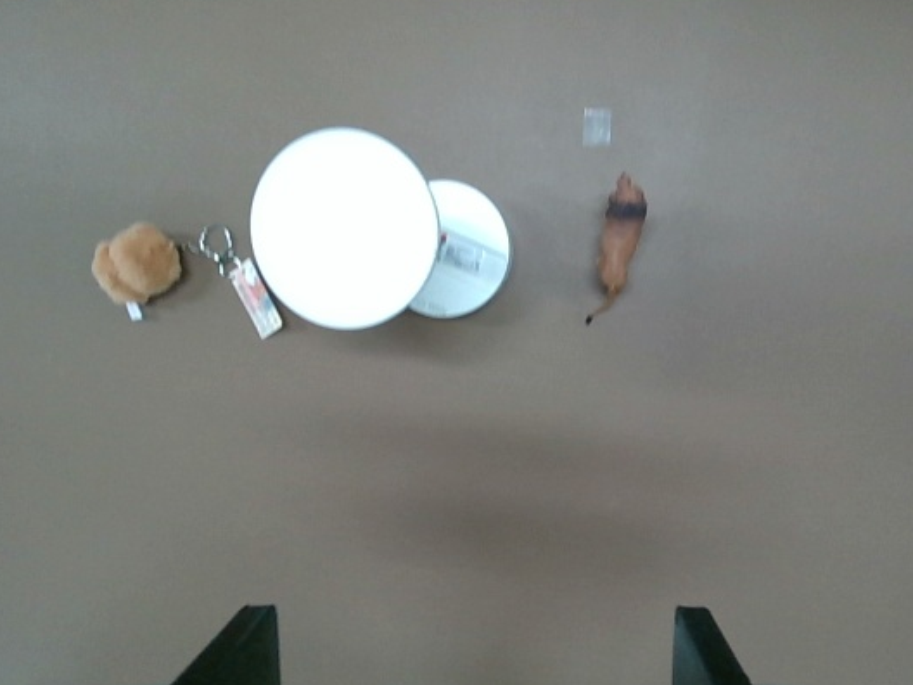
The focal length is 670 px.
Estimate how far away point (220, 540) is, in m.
0.677
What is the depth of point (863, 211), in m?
0.589
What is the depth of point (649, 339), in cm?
61.8
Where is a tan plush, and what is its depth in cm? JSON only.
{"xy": [137, 265], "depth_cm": 60.1}
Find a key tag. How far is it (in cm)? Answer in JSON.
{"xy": [244, 275], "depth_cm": 63.1}
